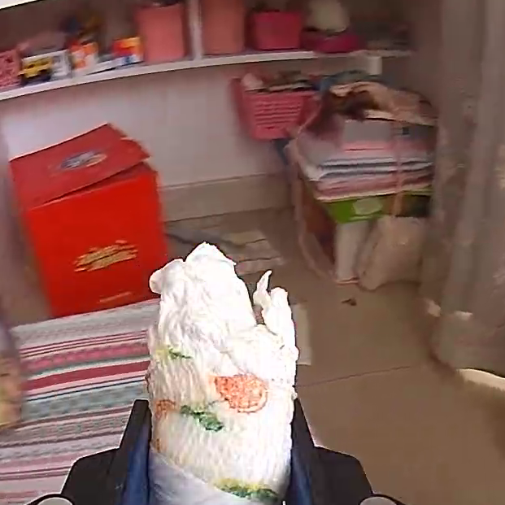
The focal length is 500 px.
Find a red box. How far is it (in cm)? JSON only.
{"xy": [86, 193], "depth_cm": 84.3}
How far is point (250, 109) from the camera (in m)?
1.038
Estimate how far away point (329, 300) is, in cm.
100.4
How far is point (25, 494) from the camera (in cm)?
38.9
